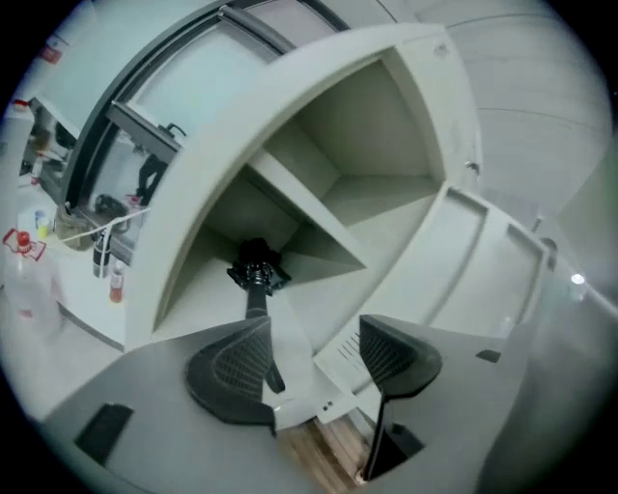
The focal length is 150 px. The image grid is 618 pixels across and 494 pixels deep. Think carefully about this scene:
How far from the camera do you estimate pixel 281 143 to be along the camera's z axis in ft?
1.357

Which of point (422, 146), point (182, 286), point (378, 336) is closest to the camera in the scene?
point (378, 336)

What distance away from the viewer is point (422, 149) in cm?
20.0

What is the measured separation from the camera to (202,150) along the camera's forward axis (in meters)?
0.065

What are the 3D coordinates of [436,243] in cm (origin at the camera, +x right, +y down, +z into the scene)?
(21.4, -0.4, 20.3)

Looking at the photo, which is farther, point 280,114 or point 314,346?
point 314,346

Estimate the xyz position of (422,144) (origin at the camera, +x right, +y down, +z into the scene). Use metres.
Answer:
(0.199, -0.182, 0.191)

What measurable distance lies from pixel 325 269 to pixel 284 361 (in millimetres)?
213

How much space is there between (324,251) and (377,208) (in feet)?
0.551

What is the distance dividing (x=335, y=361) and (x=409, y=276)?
0.196m

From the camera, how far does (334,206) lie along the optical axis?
447mm

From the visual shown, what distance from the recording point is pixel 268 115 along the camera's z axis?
7.1 centimetres

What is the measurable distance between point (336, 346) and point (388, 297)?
126 millimetres

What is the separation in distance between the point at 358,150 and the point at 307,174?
0.663 ft

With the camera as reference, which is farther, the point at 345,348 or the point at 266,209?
the point at 266,209

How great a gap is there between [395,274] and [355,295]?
8.3 centimetres

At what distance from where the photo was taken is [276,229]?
52.2 centimetres

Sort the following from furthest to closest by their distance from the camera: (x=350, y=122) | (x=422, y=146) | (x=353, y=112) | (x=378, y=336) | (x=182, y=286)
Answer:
(x=350, y=122)
(x=353, y=112)
(x=422, y=146)
(x=182, y=286)
(x=378, y=336)

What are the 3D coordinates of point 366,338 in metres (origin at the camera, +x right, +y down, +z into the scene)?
(0.032, 0.054, 0.074)

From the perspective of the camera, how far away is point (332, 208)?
44.9 centimetres

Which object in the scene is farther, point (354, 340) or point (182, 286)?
point (354, 340)

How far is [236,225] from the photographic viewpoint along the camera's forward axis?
0.457m

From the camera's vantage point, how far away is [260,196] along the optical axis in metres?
0.459
